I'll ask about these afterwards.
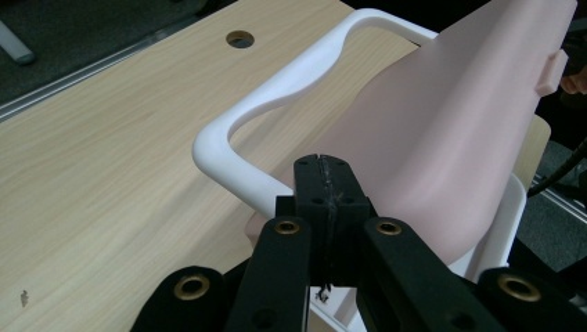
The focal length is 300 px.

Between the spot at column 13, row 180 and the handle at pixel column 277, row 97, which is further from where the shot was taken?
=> The spot at column 13, row 180
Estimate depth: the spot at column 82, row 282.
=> 303 mm
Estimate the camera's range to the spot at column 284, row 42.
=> 540 mm
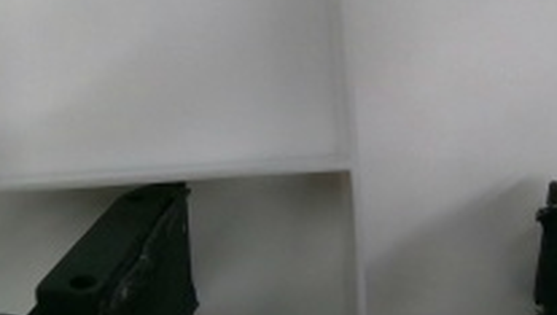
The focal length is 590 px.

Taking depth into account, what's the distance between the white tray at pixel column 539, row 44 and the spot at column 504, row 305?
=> 49 mm
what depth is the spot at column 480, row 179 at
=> 106 mm
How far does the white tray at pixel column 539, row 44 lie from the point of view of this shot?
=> 105 mm
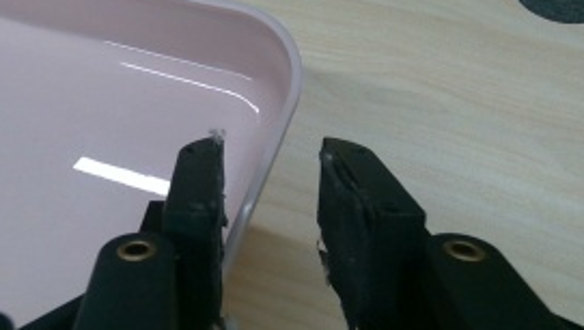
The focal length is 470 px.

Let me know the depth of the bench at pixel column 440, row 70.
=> 225 mm
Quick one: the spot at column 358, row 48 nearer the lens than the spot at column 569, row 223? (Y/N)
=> N
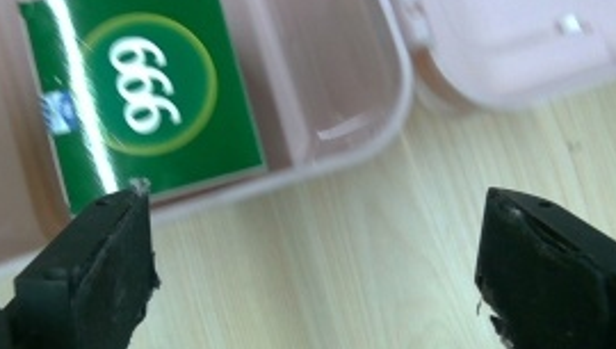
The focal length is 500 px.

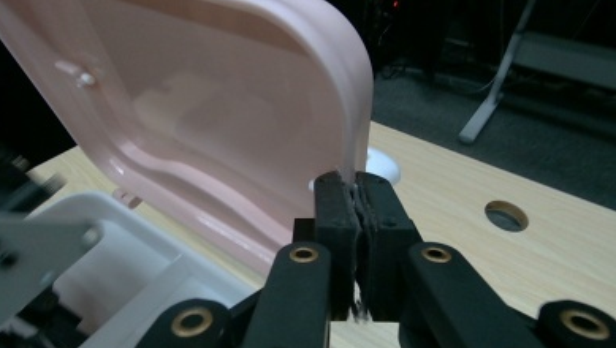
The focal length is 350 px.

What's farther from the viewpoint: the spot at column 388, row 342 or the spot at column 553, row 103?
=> The spot at column 553, row 103
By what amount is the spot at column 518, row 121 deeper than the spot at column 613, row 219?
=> 1242 mm
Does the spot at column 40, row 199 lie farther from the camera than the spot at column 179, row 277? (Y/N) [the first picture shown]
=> Y
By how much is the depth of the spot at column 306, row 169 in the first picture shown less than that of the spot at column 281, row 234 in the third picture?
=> 101 mm
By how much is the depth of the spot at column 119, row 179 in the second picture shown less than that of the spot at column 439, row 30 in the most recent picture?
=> 1691 mm
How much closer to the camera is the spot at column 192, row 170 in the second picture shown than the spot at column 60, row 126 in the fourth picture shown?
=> 71 mm
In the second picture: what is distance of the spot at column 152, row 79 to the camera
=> 109 mm
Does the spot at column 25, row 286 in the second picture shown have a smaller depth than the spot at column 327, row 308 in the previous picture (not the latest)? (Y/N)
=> Y
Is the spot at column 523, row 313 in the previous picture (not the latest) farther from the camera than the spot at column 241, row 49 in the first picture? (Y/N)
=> N
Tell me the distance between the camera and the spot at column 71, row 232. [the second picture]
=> 110 mm
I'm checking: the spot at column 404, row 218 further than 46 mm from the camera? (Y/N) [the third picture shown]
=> Y
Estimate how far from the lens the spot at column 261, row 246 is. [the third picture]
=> 207 mm
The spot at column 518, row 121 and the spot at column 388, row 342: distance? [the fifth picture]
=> 1697 mm
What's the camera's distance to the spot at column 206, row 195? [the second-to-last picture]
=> 181 mm
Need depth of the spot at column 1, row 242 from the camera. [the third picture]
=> 181 mm
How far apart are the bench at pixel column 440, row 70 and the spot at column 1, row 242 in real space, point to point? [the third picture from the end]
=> 208 mm
